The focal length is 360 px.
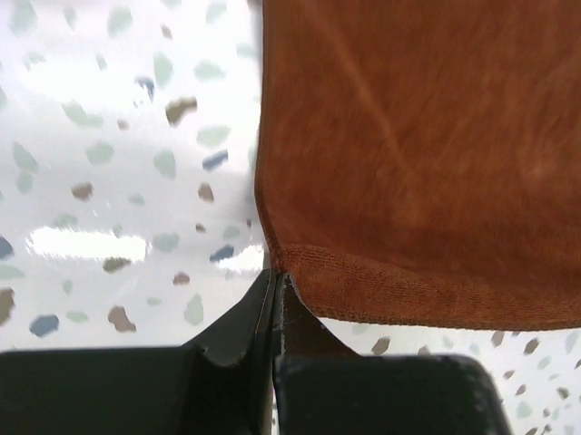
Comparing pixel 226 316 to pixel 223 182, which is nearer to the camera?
pixel 226 316

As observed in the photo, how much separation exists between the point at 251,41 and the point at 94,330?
0.19 metres

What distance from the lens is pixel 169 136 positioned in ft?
0.66

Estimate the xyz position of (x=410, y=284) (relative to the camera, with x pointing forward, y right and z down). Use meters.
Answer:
(0.238, 0.077, 0.043)

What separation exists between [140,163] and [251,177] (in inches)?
2.52

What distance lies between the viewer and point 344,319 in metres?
0.23

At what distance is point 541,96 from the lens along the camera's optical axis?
0.25 meters

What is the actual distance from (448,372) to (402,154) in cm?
21.5

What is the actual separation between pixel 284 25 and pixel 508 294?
0.778 ft

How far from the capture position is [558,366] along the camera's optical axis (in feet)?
1.04

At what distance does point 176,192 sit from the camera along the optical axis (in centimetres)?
20.7

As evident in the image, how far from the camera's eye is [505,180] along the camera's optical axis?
255mm

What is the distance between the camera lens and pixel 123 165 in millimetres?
197

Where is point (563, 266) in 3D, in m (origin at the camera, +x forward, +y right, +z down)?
(0.268, 0.205, 0.036)

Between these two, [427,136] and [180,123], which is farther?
[427,136]

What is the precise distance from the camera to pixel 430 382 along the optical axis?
32mm

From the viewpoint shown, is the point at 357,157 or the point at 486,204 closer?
the point at 357,157

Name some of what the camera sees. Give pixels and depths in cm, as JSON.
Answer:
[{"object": "towel", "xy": [417, 154], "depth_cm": 23.5}]
